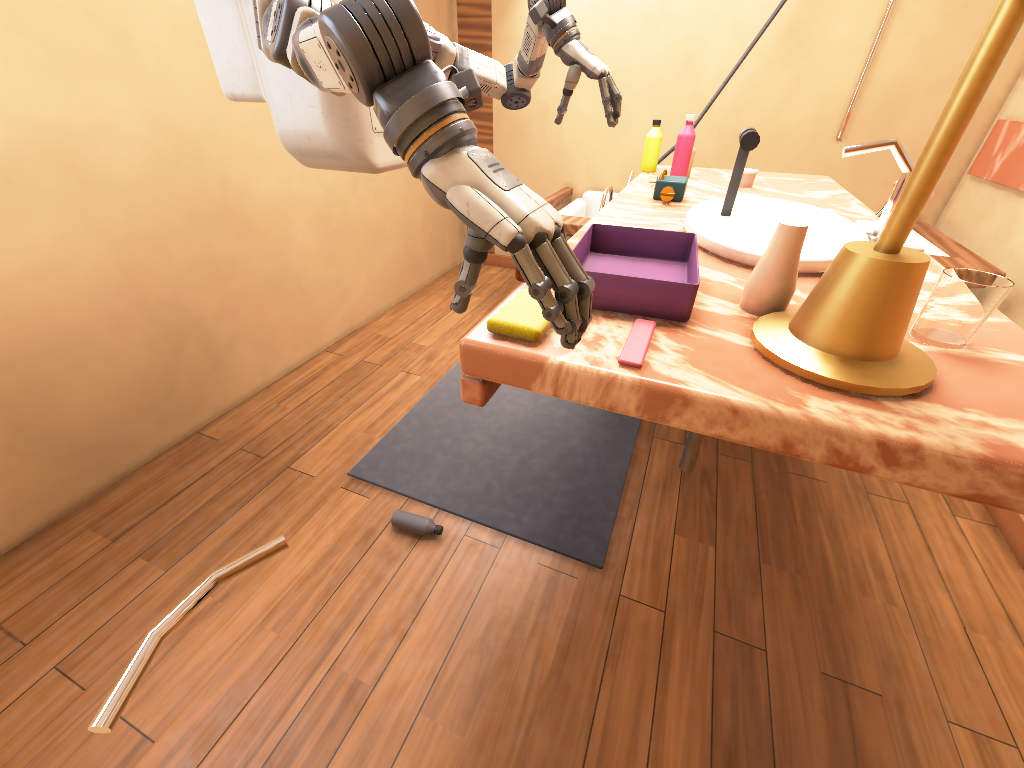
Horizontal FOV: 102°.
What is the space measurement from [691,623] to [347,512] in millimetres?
1057

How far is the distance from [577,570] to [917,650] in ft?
2.769

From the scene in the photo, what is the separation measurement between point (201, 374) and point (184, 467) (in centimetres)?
36.4

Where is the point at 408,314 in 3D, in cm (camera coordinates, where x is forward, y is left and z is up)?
(256.8, 63.5, 42.6)

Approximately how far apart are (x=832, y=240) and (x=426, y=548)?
50.05 inches

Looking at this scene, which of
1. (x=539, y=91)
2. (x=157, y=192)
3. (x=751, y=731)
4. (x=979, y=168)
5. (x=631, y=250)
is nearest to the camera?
(x=631, y=250)

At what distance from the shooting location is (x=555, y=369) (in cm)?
52.9

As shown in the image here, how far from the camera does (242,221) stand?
1652 mm

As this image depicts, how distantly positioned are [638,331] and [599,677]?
86.5cm

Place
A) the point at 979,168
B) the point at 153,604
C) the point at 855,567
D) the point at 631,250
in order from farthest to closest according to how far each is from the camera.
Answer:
the point at 979,168
the point at 855,567
the point at 153,604
the point at 631,250

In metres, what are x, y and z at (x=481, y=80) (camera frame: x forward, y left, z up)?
(1.009, 0.074, 0.731)

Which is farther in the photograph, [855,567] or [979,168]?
[979,168]

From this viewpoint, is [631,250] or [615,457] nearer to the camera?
[631,250]

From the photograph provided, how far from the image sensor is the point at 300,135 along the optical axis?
80.9 cm

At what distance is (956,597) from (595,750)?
1.098m

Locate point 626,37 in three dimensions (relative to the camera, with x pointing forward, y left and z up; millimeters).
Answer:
(2274, -622, 1882)

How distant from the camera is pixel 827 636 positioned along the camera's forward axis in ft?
3.491

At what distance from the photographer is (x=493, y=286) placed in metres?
2.951

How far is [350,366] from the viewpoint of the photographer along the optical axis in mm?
2078

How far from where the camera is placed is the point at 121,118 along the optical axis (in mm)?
1247

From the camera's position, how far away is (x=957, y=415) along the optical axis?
1.457ft

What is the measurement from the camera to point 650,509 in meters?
1.383

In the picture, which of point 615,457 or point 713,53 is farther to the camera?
point 713,53
